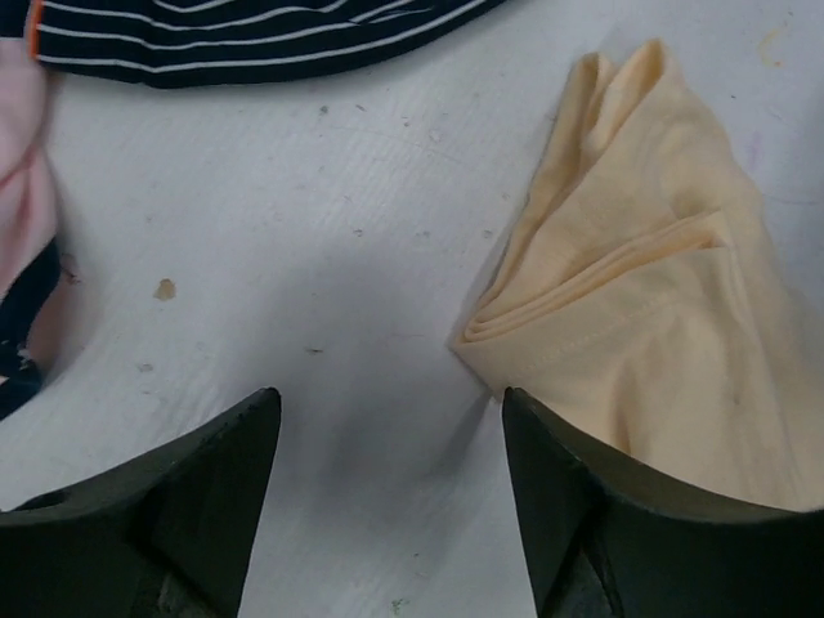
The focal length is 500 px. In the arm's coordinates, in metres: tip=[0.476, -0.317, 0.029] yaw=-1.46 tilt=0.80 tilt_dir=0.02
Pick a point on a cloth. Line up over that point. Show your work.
Cloth: at (170, 44)
Where the gripper would land: (390, 389)
Gap right in the picture ≈ -0.061 m
Gap up in the picture ≈ 0.098 m
Picture right, in the arm's axes = (cos(yaw), sin(yaw)) = (cos(-1.46), sin(-1.46)) = (0.111, -0.994)
Picture up, in the arm's axes = (-sin(yaw), cos(yaw)) = (0.994, 0.111)
Move = gap right × picture right + gap up × picture up = -0.061 × (0.111, -0.994) + 0.098 × (0.994, 0.111) = (0.091, 0.072) m
Target = tip + move = (0.476, -0.317) + (0.091, 0.072) = (0.567, -0.245) m
Distance to move = √(0.091² + 0.072²) = 0.116 m
Lined up to begin with (within 0.02 m)? 0.116 ≥ 0.02, so no
